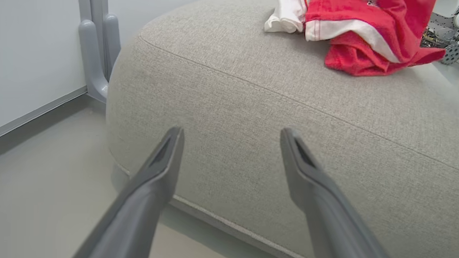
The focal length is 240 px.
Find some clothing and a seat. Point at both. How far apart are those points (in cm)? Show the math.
Clothing: pixel (368, 11), depth ~ 27.2 cm
Seat: pixel (303, 115), depth ~ 25.8 cm
Difference in the image plane ~ 14.4 cm
Depth difference = 27.2 - 25.8 = 1.4 cm
Straight-line distance = sqrt(difference in the image plane**2 + depth difference**2) = sqrt(14.4**2 + 1.4**2) = 14.5 cm
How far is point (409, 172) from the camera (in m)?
0.245
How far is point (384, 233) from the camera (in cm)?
26.6
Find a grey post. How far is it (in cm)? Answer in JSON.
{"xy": [93, 51], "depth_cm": 53.8}
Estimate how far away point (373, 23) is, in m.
0.269
